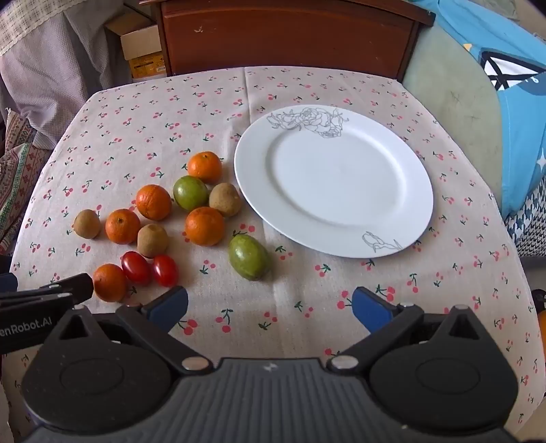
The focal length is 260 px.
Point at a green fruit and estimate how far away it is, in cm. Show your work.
Location: (249, 257)
Edge pixels: (231, 240), (264, 273)
Size in pixels = √((264 − 231)² + (273 − 240)²) = 47 px
Actual size ≈ 3.4 cm
Distance from the camera = focal length × actual size / size in pixels = 260 × 3.4 / 47 = 18.8 cm
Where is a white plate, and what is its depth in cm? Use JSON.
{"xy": [336, 182], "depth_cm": 23.5}
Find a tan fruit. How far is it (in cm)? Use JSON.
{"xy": [88, 222], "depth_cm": 18.3}
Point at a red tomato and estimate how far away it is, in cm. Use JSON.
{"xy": [135, 266], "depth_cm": 17.1}
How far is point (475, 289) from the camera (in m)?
0.182
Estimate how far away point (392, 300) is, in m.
0.179
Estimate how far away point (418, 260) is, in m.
0.198
